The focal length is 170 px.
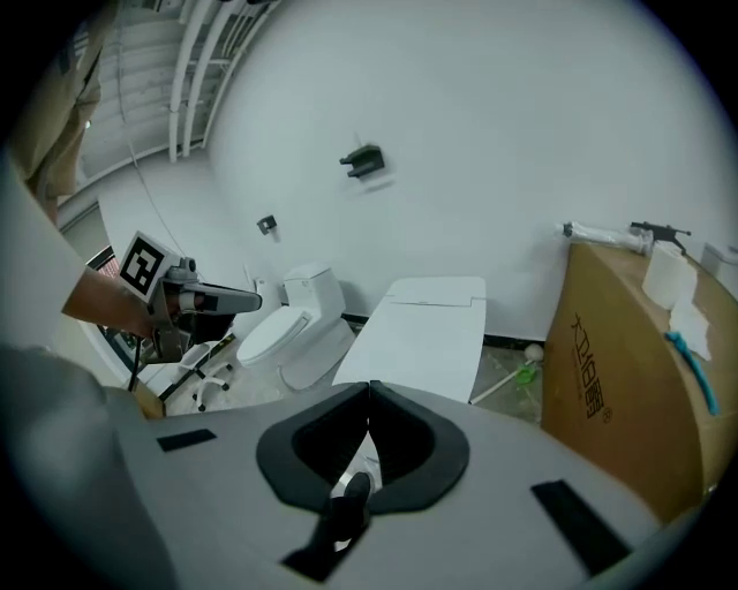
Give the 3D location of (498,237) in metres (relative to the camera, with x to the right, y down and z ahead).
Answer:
(0.515, -0.240, 0.591)

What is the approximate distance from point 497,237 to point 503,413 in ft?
2.46

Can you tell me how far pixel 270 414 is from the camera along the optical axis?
6.0 cm

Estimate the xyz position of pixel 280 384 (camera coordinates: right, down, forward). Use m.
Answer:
(-0.627, 0.607, 1.067)

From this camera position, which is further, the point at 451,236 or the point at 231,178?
the point at 231,178

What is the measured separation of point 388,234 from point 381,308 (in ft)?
1.36

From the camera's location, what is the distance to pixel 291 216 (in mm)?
1196

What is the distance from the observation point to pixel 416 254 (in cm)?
84.3

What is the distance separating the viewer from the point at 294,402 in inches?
2.93

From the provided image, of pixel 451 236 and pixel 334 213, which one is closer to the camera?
pixel 451 236

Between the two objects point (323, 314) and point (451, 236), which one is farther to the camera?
point (323, 314)

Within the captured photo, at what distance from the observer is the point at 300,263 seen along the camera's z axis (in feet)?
4.85

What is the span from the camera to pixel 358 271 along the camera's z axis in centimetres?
114.4

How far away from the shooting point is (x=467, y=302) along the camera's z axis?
543mm

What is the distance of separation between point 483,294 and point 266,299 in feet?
5.88

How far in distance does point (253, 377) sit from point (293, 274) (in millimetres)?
996

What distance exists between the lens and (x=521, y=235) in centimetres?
53.0

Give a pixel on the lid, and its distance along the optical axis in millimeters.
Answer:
(420, 334), 506 millimeters
